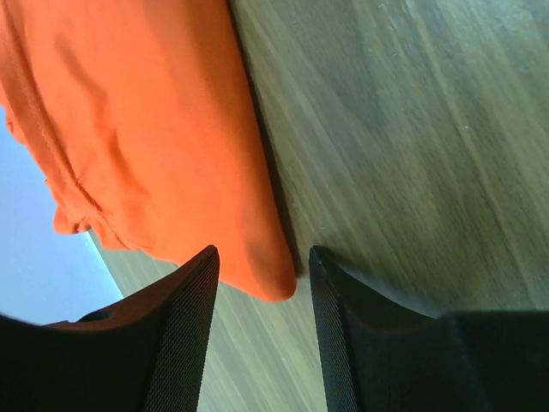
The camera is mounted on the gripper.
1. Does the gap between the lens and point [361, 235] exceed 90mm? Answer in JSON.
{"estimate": true}
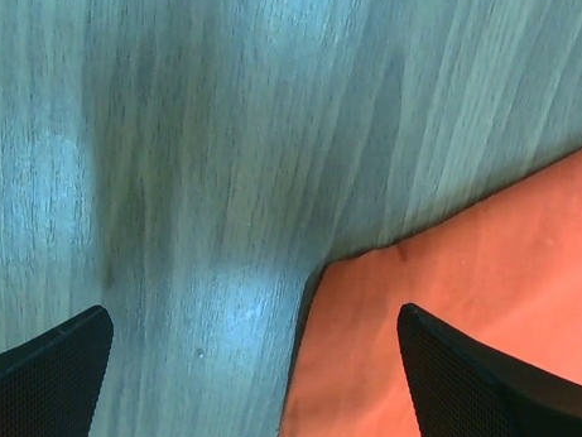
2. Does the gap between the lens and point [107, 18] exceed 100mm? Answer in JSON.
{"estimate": true}
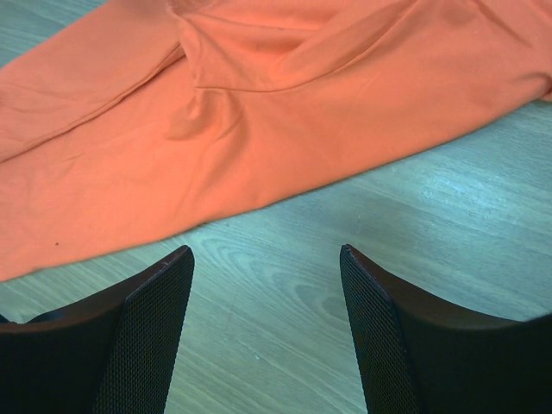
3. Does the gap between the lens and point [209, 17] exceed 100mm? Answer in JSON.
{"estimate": true}
